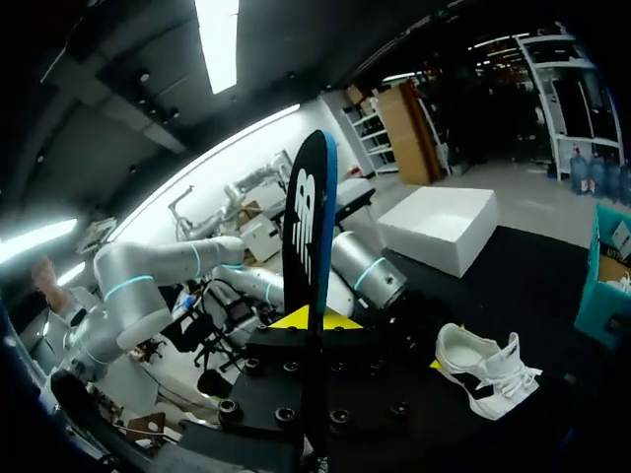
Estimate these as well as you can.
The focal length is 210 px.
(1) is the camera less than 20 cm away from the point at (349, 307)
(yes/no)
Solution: No
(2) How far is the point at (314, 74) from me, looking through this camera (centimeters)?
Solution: 423 cm
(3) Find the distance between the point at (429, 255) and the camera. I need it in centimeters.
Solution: 59 cm
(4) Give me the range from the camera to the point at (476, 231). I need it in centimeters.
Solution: 48 cm
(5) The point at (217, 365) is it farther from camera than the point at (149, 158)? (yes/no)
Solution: No
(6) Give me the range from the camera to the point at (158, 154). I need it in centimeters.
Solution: 365 cm
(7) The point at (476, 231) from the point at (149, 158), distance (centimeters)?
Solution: 564 cm
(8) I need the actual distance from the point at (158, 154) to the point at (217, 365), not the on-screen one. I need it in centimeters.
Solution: 467 cm
